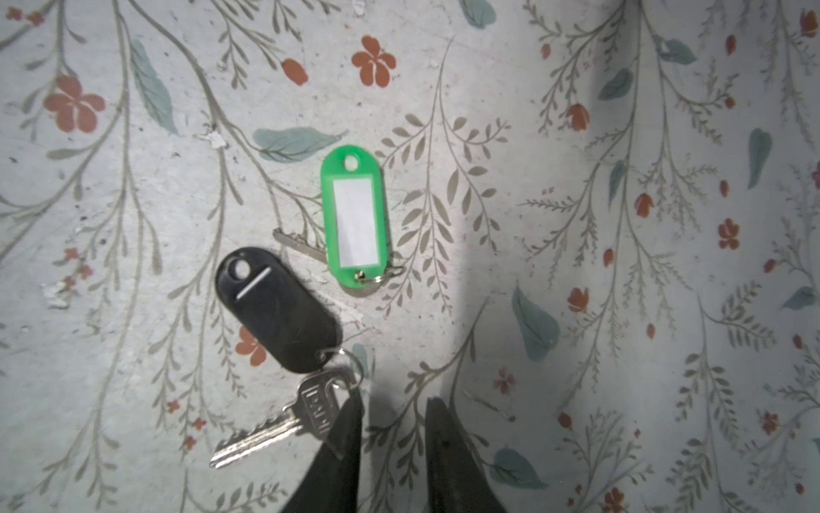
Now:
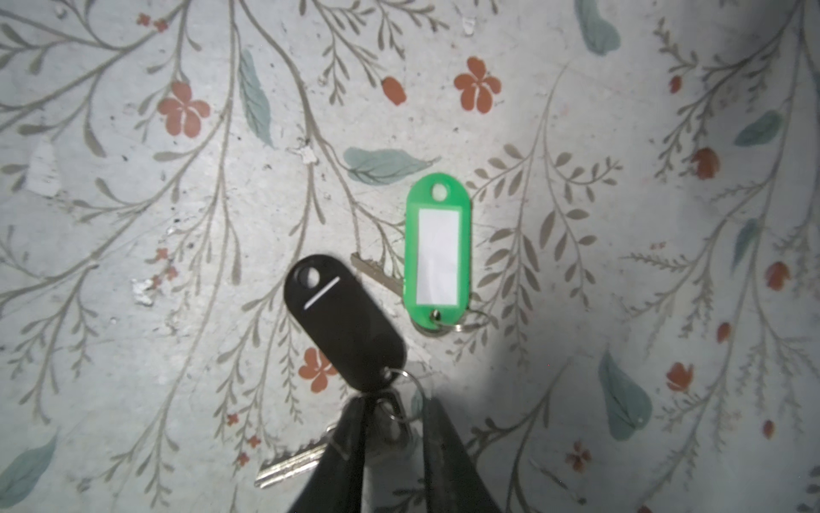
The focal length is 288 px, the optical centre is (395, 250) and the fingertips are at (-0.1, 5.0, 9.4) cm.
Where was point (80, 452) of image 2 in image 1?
[7, 469]
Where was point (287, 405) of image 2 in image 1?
[228, 382]
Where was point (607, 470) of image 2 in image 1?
[529, 388]
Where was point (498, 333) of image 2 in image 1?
[421, 285]
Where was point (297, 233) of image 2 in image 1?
[216, 216]
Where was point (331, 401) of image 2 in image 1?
[272, 372]
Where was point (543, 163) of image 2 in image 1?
[442, 128]
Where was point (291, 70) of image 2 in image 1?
[187, 57]
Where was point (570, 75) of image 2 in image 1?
[456, 47]
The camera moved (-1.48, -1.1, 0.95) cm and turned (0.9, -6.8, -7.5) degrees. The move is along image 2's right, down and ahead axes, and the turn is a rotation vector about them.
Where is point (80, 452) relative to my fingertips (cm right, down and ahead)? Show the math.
Match in image 1: (7, 469)
Lens distortion: small
Corrected for the turn = (7, 469) rotated by (-0.9, 6.8, 7.5) degrees = (66, 401)
Parallax in y = 401 - 452 = -51 px
Pixels from centre = 401 - 250 = 151 px
Depth = (focal length * move down - pixels from centre * move ahead) / parallax = (288 * (-1.1) - 151 * 0.95) / (-51) = (-316.8 - 143.45) / (-51) = -460.25 / (-51) = 9.0 cm
Right of the camera: about -9.9 cm
Down from the camera: about 6.0 cm
Offset = (right, down, depth) - fingertips = (-9.9, 6.0, 9.0) - (-0.1, 5.0, 9.4) = (-9.8, 1.0, -0.4) cm
If I closed now, would that point be between the fingertips? no
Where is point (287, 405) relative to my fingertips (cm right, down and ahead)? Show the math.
Match in image 1: (228, 382)
Lens distortion: small
Corrected for the turn = (228, 382) rotated by (-0.9, 6.8, 7.5) degrees = (255, 360)
Parallax in y = 360 - 405 = -45 px
Pixels from centre = 360 - 250 = 110 px
Depth = (focal length * move down - pixels from centre * move ahead) / parallax = (288 * (-1.1) - 110 * 0.95) / (-45) = (-316.8 - 104.5) / (-45) = -421.3 / (-45) = 9.4 cm
Right of the camera: about -3.5 cm
Down from the camera: about 4.7 cm
Offset = (right, down, depth) - fingertips = (-3.5, 4.7, 9.4) - (-0.1, 5.0, 9.4) = (-3.4, -0.3, 0.0) cm
If I closed now, would that point be between the fingertips? maybe
